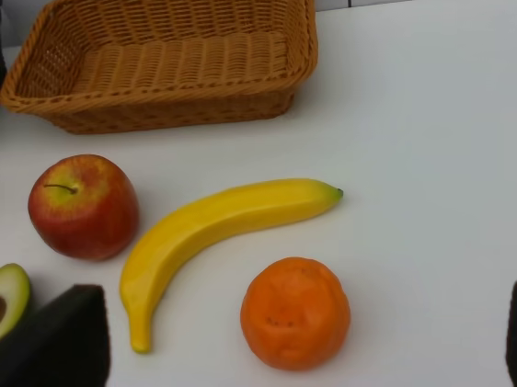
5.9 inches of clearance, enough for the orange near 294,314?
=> Yes.
